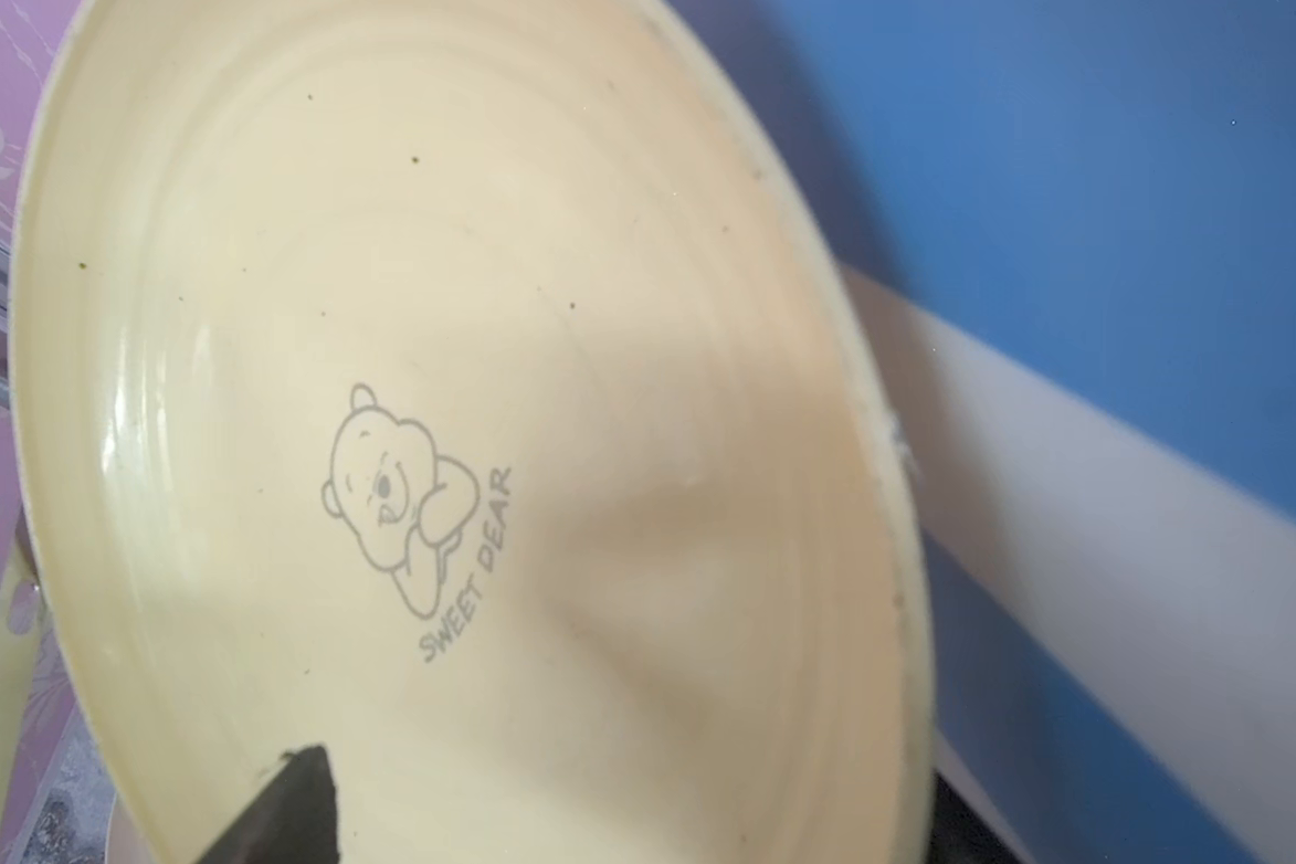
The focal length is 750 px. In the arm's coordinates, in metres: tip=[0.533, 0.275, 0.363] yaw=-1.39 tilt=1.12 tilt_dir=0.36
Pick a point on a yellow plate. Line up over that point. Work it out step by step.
Yellow plate: pixel (448, 291)
Going straight down, the gripper lands at: (645, 809)
Gap right in the picture ≈ -0.018 m
Gap up in the picture ≈ 0.067 m
Picture right, in the arm's axes = (cos(yaw), sin(yaw)) = (cos(-1.39), sin(-1.39)) = (0.180, -0.984)
Picture up, in the arm's axes = (-sin(yaw), cos(yaw)) = (0.984, 0.180)
Move = gap right × picture right + gap up × picture up = -0.018 × (0.180, -0.984) + 0.067 × (0.984, 0.180) = (0.063, 0.030) m
New position = tip + move = (0.533, 0.275) + (0.063, 0.030) = (0.596, 0.305) m
Length of the move = √(0.063² + 0.030²) = 0.070 m
Lined up before moving (within 0.02 m)? 0.070 ≥ 0.02, so no
